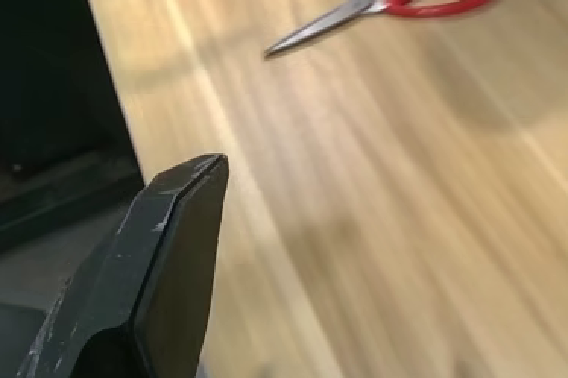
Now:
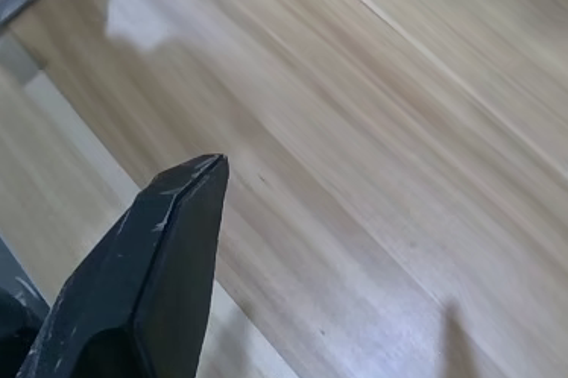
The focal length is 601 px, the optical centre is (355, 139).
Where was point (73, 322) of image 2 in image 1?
on the gripper
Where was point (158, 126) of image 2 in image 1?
[366, 309]
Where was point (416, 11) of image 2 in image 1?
out of view
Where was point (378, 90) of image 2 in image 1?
out of view
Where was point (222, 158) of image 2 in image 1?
on the gripper
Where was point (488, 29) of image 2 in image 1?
out of view
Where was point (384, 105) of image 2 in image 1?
out of view
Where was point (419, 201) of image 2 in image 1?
out of view
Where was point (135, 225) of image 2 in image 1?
on the gripper
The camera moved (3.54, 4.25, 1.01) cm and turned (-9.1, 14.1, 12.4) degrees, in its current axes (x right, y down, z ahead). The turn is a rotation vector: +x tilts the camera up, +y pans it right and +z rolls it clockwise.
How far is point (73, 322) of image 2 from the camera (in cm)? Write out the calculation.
Match in image 1: it moves with the camera, so can't triangulate
Depth: about 7.8 cm
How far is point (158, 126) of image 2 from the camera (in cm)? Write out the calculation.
Match in image 1: (366, 309)
Lens distortion: small
Without the rotation = (366, 309) rotated by (9.1, -14.1, -12.4) degrees = (245, 222)
Disparity in y = 222 - 126 = 96 px
Pixels from centre = 222 - 139 = 83 px
Depth = (focal length * move down - pixels from centre * move ahead) / disparity = (601 * 4.25 - 83 * 1.01) / 96 = (2554.25 - 83.83) / 96 = 2470.42 / 96 = 25.7 cm
